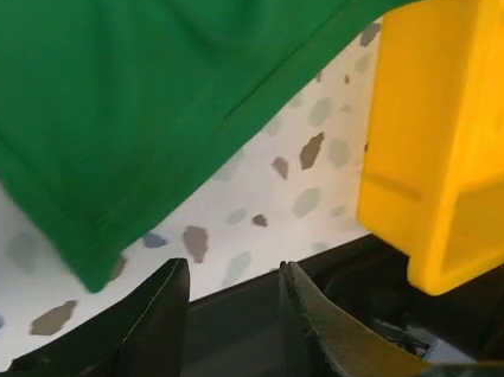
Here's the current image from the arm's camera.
Prompt: If you counted objects on each side of the photo's vertical midline, which side's count, right or left, would include the yellow tray located at [499, 126]?
Response: right

Prompt: If this photo were rotated 180 degrees, which side would the green cloth located at [99, 50] be on, right or left?
Response: right

